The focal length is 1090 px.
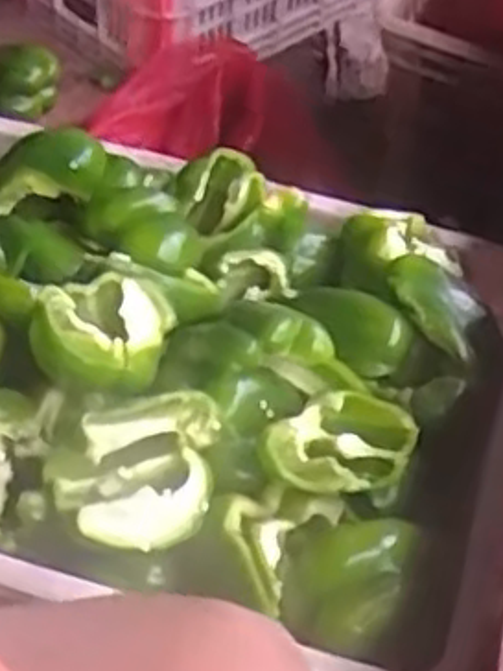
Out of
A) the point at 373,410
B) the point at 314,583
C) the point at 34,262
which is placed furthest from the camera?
the point at 34,262

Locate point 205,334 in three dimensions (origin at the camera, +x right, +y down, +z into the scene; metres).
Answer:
(-0.027, -0.001, 0.627)

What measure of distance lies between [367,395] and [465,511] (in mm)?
84

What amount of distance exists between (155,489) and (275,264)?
0.683 ft

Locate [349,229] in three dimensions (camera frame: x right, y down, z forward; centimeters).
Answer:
(6.6, -7.2, 73.9)

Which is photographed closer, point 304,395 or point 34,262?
point 304,395

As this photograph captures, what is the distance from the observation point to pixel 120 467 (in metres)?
0.569

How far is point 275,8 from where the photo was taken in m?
1.477

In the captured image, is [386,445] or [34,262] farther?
[34,262]

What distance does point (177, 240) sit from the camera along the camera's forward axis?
696mm

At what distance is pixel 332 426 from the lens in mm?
608

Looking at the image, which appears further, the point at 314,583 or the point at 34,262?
the point at 34,262

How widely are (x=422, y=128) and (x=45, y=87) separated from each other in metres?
0.456

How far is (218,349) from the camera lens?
24.08 inches

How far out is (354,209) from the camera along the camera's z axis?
0.748 m

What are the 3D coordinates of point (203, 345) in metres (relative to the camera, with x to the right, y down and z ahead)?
(-0.027, 0.006, 0.621)

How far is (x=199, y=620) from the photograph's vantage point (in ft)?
1.155

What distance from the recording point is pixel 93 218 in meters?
0.713

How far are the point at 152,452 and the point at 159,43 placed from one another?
2.775 ft

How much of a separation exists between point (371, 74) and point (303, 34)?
0.385ft

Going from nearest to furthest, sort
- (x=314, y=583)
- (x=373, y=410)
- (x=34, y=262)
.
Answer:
1. (x=314, y=583)
2. (x=373, y=410)
3. (x=34, y=262)

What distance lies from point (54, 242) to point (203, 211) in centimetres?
13.1

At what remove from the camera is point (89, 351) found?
0.570m
